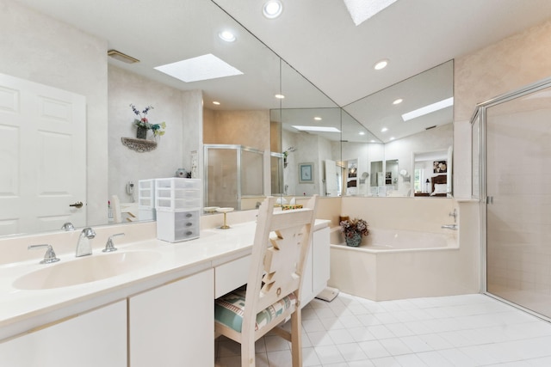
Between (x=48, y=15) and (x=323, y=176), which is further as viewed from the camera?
(x=323, y=176)

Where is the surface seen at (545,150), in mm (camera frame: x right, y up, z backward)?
(2305, 279, -2035)

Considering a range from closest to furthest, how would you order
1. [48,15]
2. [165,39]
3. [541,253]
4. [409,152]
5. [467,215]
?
[48,15], [165,39], [541,253], [467,215], [409,152]

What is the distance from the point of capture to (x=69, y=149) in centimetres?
114

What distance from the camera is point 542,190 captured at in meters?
2.05

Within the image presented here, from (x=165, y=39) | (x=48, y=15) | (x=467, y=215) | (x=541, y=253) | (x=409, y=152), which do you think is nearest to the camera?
(x=48, y=15)

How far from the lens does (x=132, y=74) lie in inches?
52.8

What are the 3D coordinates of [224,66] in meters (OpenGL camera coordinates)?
(-0.40, 0.91, -1.85)

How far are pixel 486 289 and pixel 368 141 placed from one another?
2.13 metres

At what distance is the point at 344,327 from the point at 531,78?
2858 millimetres

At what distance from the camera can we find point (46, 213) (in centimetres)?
107

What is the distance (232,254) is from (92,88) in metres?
1.10

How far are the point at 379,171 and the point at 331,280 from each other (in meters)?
1.67

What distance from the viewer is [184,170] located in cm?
160

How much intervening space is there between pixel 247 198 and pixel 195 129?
0.75 metres

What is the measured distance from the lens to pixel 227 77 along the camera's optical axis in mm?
1884

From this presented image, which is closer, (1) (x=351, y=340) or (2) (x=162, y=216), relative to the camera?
(2) (x=162, y=216)

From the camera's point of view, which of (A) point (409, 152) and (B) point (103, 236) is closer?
(B) point (103, 236)

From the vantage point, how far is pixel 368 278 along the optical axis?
7.63 feet

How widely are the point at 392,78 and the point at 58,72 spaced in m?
3.13

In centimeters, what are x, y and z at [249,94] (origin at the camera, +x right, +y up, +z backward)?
(-23, 79, -212)

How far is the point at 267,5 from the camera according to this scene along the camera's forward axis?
5.71ft

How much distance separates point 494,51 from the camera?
245cm
